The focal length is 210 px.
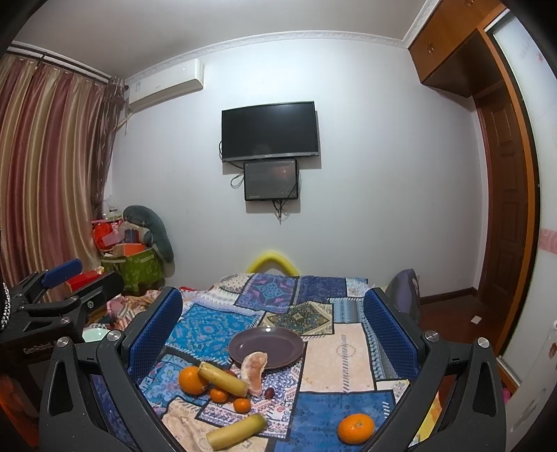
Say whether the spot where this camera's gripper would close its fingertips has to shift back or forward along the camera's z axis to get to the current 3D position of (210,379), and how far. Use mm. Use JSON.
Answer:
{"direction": "forward", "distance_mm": 203}

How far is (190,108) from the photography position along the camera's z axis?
159.1cm

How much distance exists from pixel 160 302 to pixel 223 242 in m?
1.653

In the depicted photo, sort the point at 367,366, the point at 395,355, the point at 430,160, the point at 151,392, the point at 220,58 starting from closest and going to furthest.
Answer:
the point at 395,355 → the point at 151,392 → the point at 367,366 → the point at 430,160 → the point at 220,58

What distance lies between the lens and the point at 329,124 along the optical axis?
1456 mm

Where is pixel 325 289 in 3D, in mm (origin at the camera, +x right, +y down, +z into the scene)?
(208, 232, 805)

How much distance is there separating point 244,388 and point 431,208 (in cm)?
181.6

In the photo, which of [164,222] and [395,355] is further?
[164,222]

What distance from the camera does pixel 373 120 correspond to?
1394 millimetres

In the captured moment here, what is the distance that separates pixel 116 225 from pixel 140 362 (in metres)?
2.098

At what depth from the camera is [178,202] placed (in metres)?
1.719

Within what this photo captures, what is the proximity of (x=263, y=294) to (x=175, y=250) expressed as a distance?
1.267 metres

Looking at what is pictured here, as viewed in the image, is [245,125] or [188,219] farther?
[188,219]

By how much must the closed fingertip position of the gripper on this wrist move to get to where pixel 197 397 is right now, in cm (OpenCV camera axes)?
(-15.7, 31.2, 19.9)

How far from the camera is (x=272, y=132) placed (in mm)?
1463

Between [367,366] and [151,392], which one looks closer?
[151,392]

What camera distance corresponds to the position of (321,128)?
1.470 meters

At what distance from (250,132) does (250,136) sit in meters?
0.032

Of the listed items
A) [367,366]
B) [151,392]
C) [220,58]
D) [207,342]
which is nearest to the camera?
[151,392]

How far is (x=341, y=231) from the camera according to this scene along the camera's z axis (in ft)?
5.135

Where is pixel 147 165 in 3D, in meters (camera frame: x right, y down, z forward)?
(-1.179, -0.614, 1.723)

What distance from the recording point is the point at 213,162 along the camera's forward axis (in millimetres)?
1632

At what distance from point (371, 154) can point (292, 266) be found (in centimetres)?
106.2

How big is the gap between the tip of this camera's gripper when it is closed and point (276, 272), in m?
1.564

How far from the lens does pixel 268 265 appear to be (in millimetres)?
1663

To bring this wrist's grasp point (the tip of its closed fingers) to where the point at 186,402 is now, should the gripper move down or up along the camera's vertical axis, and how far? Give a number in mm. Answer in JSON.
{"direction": "down", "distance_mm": 311}

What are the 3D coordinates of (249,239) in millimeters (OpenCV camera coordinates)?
(-178, 69, 1679)
